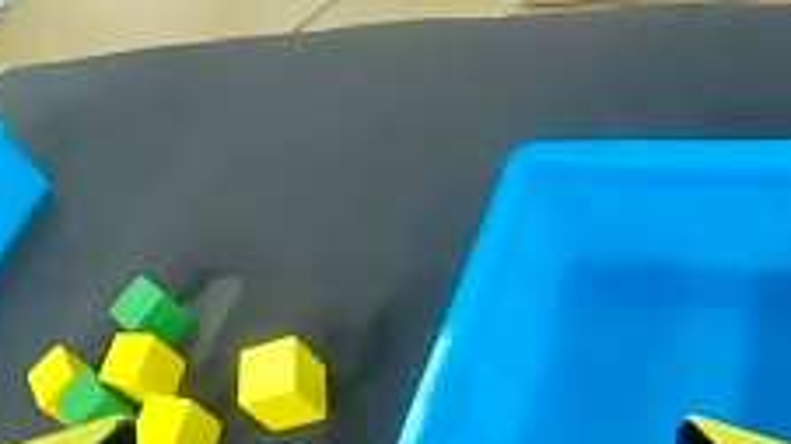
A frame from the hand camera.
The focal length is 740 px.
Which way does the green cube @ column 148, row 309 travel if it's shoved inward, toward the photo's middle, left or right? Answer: Right.
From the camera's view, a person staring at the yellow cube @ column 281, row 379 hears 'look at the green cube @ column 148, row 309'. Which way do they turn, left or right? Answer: Left.
